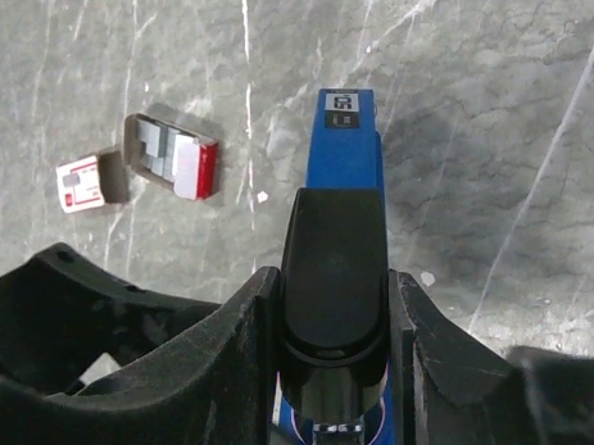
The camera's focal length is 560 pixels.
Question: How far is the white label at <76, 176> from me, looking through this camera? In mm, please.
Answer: approximately 414 mm

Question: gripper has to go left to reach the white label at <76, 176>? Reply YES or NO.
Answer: YES

